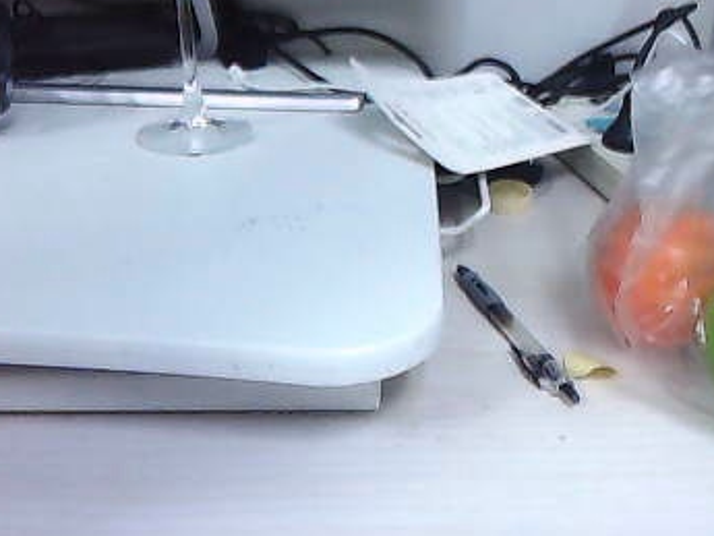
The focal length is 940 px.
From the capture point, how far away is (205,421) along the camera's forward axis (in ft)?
1.44

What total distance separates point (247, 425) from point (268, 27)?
430 mm

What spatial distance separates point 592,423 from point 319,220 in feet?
0.58

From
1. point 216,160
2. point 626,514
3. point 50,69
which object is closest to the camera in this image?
point 626,514

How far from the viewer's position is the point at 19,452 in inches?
16.73

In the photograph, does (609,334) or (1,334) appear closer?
(1,334)

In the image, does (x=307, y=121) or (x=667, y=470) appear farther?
(x=307, y=121)

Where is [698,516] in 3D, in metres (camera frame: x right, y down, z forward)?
(0.139, 0.102, 0.378)

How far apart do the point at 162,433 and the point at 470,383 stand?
0.478 ft

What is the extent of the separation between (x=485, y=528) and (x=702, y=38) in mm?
554

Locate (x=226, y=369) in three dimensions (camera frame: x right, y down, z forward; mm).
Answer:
(-53, 42, 399)

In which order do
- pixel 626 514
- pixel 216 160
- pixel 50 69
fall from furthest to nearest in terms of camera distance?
pixel 50 69 → pixel 216 160 → pixel 626 514

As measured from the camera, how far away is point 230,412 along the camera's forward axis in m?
0.45

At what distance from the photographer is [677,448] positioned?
0.42 metres

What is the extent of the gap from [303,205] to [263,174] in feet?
0.17

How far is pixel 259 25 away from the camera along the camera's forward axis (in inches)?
30.43

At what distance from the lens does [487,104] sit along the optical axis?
26.09 inches

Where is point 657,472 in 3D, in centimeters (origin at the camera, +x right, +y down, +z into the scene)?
(13.0, 8.9, 40.2)

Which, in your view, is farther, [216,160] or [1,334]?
[216,160]

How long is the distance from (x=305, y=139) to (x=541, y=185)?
189mm

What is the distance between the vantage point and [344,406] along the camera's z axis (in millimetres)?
434

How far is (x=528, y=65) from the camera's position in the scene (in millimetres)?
795

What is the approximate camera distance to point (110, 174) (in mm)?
556
